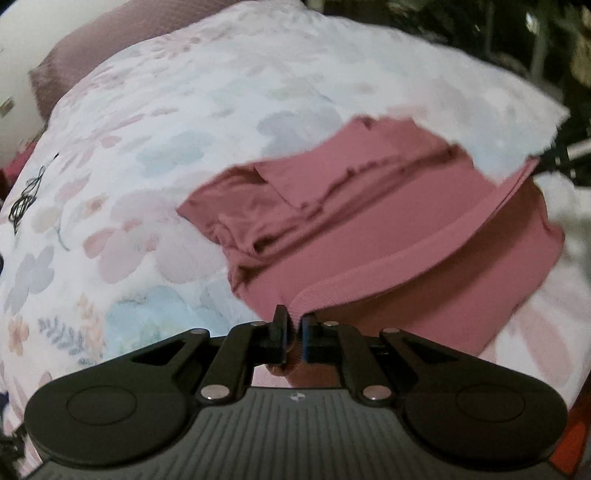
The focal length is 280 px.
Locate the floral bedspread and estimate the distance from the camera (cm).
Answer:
(166,154), 46.9 cm

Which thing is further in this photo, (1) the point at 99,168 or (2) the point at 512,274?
(1) the point at 99,168

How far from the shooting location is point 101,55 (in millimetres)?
1083

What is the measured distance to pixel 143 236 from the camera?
32.1cm

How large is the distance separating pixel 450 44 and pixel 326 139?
199.3 centimetres

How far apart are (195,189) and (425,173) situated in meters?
0.330

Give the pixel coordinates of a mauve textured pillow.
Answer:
(110,40)

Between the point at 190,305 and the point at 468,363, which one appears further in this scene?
the point at 190,305

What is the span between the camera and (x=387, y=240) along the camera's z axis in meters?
0.277

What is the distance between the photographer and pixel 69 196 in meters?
0.450

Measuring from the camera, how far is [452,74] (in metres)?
0.570

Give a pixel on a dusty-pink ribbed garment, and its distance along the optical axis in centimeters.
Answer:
(373, 221), 29.5 centimeters

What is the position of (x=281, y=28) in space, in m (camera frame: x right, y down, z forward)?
(-0.077, -1.073, 1.045)

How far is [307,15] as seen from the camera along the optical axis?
1.079m

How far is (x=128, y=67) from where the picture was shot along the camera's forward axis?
3.429 feet

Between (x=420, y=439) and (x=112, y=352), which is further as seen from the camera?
(x=112, y=352)

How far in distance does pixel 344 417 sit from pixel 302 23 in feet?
4.906

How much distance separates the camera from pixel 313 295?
0.517 ft

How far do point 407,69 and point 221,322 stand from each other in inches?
29.45

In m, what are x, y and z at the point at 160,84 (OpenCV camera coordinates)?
(-0.517, -0.608, 0.815)
